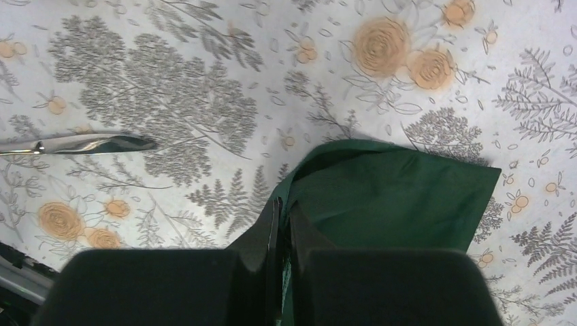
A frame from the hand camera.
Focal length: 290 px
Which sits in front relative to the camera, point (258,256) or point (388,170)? It looks like point (258,256) is nearer.
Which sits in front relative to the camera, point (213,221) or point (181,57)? It looks like point (181,57) is nearer.
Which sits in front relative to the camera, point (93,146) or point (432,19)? It looks like point (432,19) is nearer.
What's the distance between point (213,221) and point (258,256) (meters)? Roughly 0.190 m.
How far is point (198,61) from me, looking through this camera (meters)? About 0.209 m.
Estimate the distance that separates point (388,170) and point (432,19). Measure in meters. About 0.111 m.
